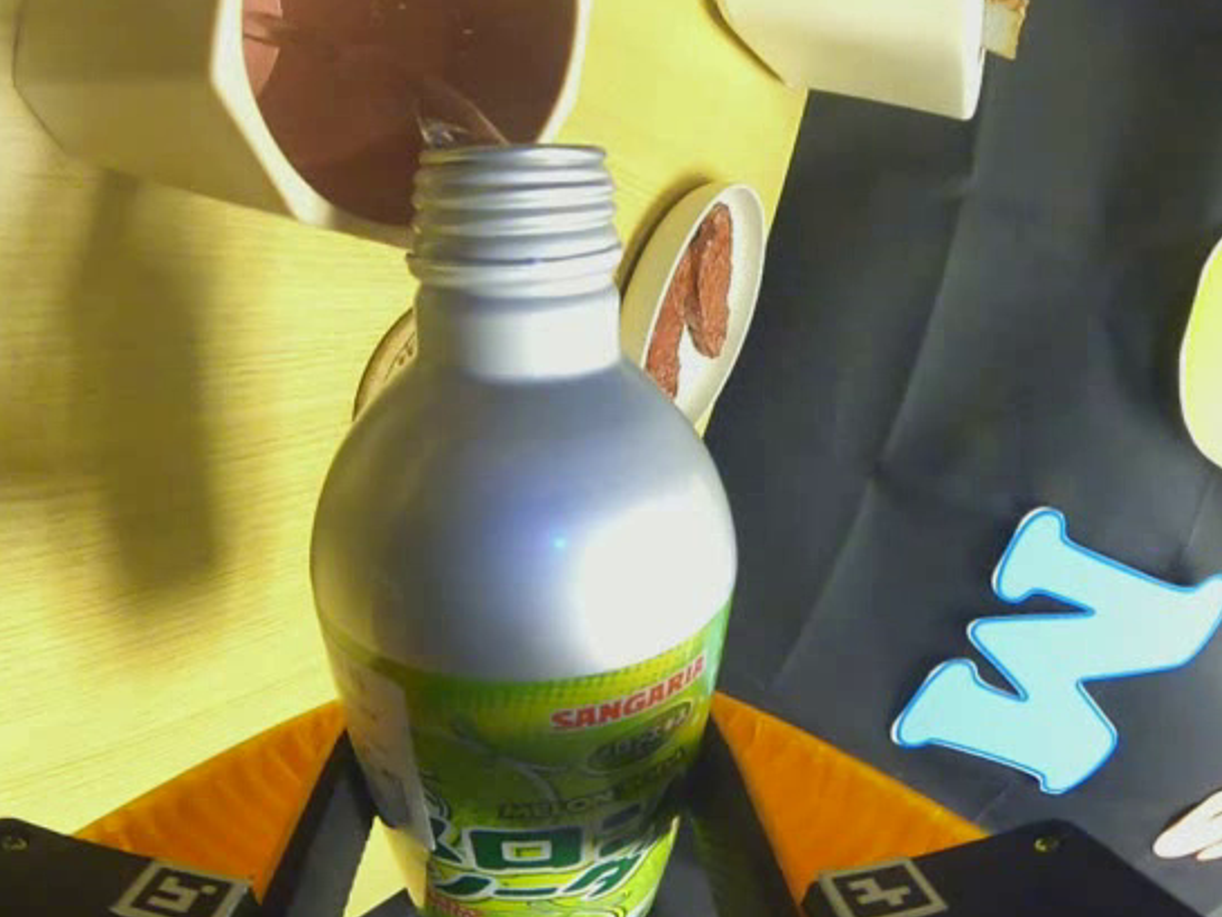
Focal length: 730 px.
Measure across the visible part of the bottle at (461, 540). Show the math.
True size ≈ 5.6 cm
Endpoints: (316, 514), (728, 589)
Size in the image = sqrt((728 - 316)^2 + (589 - 514)^2) = 419 px
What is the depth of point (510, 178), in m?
0.082
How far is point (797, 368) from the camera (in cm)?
66.8
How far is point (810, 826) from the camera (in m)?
0.088
